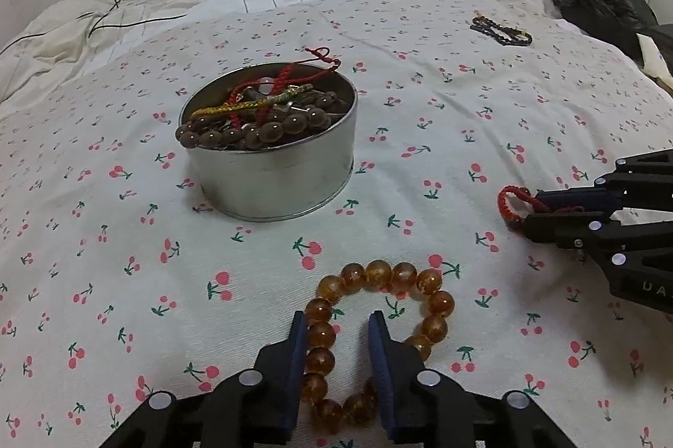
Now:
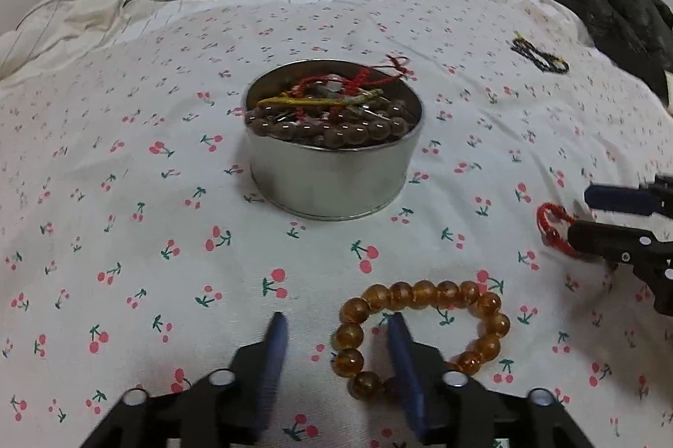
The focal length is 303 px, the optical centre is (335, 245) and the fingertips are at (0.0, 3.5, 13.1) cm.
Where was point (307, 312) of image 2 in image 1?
[256, 312]
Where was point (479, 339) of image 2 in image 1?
[424, 321]
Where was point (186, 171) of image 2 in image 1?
[141, 191]
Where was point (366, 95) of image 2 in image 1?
[290, 92]
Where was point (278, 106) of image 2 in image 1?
[211, 116]
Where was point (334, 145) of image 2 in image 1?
[255, 145]
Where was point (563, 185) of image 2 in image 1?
[523, 160]
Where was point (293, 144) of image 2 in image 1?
[223, 151]
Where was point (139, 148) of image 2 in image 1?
[103, 173]
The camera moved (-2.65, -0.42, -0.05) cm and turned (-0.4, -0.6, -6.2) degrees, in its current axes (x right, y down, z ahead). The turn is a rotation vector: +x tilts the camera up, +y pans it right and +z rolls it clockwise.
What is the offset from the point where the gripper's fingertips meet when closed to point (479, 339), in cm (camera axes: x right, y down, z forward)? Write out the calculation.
Match in image 1: (424, 321)
Lens distortion: too large to triangulate
Estimated depth ≈ 12.1 cm
Right of the camera ≈ 6.5 cm
Down from the camera ≈ 4.3 cm
Offset = (right, down, depth) − fingertips = (6.5, 4.3, 12.1) − (0.0, 3.5, 13.1) = (6.5, 0.8, -1.0) cm
Would the fingertips close on that exact spot? no
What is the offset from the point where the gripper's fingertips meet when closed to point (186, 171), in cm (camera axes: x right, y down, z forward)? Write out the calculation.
Match in image 1: (141, 191)
Lens distortion: too large to triangulate
Estimated depth ≈ 16.4 cm
Right of the camera ≈ -9.1 cm
Down from the camera ≈ -4.5 cm
Offset = (right, down, depth) − fingertips = (-9.1, -4.5, 16.4) − (0.0, 3.5, 13.1) = (-9.1, -8.0, 3.3) cm
Would the fingertips close on that exact spot? no
